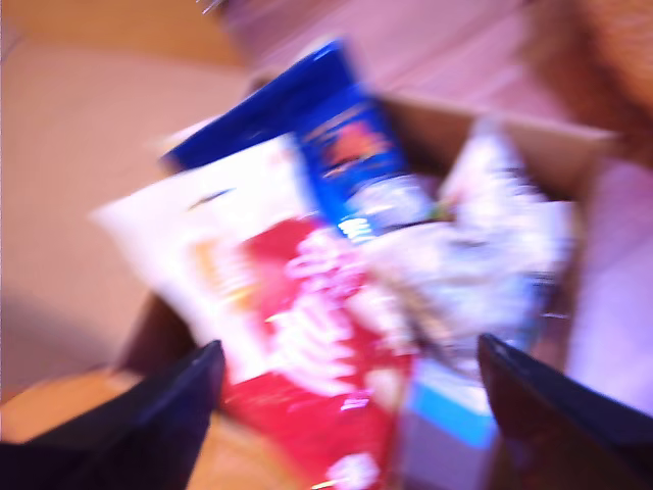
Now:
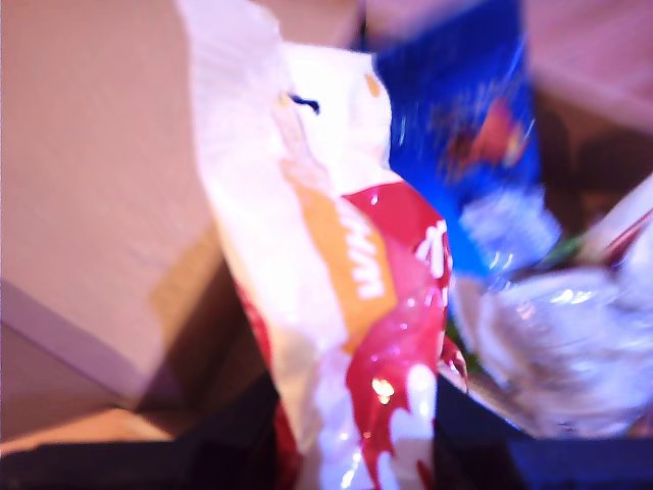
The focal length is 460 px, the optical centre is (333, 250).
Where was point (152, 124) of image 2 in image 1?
[116, 172]
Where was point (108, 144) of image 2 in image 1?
[87, 191]
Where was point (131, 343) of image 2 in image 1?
[110, 325]
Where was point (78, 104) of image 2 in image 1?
[64, 167]
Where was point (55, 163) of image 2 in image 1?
[51, 210]
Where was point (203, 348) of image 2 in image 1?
[170, 331]
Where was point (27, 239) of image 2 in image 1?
[35, 265]
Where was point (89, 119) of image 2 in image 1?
[72, 176]
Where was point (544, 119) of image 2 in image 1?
[409, 126]
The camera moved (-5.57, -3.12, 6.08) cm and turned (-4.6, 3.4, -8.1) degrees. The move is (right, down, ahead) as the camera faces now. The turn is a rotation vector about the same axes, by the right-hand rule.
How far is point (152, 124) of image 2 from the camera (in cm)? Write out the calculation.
Match in image 1: (116, 172)
Lens distortion: small
With the camera's turn undone = (116, 172) rotated by (4.6, -3.4, 8.1) degrees = (94, 97)
Disparity in x = 94 - 152 = -58 px
Pixels from centre = 94 - 333 = -239 px
Depth = (focal length * move right - pixels from centre * move ahead) / disparity = (460 * (-5.57) - (-239) * 6.08) / (-58) = (-2562.2 - (-1453.12)) / (-58) = -1109.08 / (-58) = 19.1 cm
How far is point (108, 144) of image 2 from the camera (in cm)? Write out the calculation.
Match in image 1: (87, 191)
Lens distortion: small
With the camera's turn undone = (87, 191) rotated by (4.6, -3.4, 8.1) degrees = (60, 112)
Disparity in x = 60 - 108 = -48 px
Pixels from centre = 60 - 333 = -273 px
Depth = (focal length * move right - pixels from centre * move ahead) / disparity = (460 * (-5.57) - (-273) * 6.08) / (-48) = (-2562.2 - (-1659.84)) / (-48) = -902.36 / (-48) = 18.8 cm
